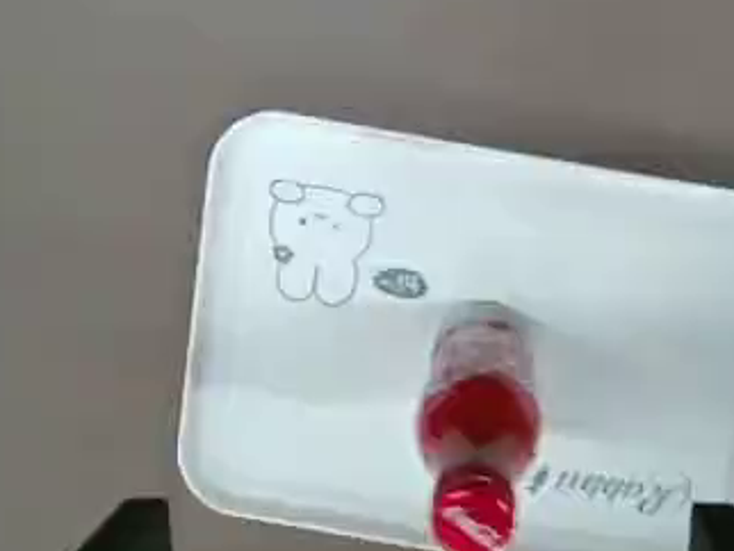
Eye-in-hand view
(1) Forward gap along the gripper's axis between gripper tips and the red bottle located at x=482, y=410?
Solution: ~7.0 inches
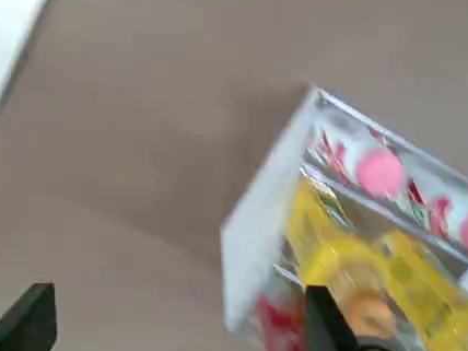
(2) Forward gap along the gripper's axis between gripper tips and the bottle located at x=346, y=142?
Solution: ~11.1 inches
